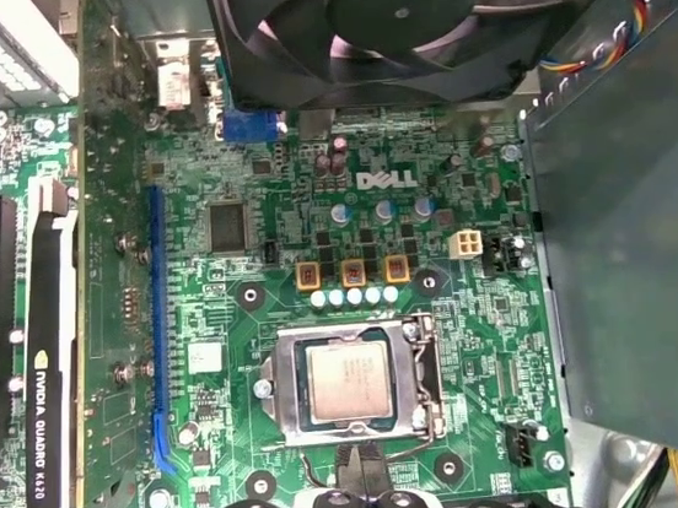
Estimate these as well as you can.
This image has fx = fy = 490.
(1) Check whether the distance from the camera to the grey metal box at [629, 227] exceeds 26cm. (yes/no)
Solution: No
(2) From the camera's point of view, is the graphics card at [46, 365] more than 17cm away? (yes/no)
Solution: No
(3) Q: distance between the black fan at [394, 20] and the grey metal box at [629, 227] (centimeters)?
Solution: 11.0
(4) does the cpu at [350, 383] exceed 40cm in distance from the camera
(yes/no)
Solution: No
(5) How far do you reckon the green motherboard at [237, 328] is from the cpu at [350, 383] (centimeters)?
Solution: 5.1
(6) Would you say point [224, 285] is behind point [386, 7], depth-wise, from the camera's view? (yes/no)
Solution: Yes
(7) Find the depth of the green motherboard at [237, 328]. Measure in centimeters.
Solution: 19.7
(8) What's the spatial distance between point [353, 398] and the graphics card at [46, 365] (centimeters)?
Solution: 11.0
